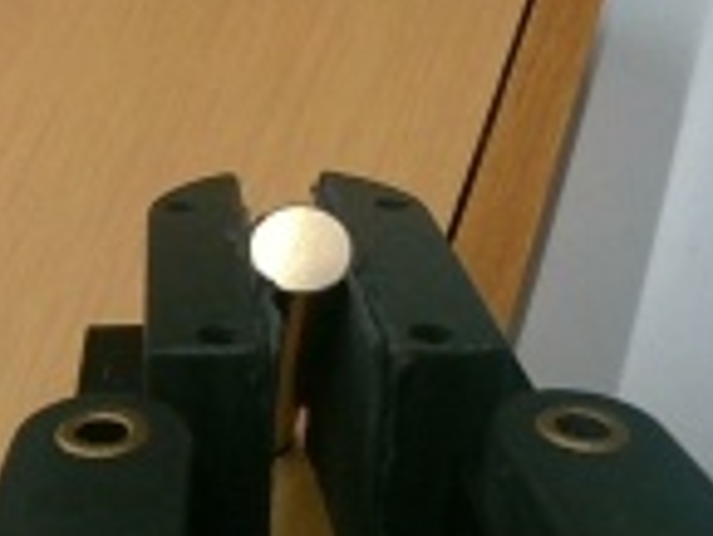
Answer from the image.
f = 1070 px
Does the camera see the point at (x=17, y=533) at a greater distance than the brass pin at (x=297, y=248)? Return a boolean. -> false
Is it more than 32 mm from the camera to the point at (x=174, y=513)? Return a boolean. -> true
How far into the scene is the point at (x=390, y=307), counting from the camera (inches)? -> Its depth is about 3.4 in.
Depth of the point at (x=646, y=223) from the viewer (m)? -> The camera is 0.145 m from the point at (x=646, y=223).
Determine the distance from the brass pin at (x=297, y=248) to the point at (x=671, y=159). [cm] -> 7.3 cm
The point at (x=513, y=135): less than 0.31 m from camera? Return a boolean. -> true
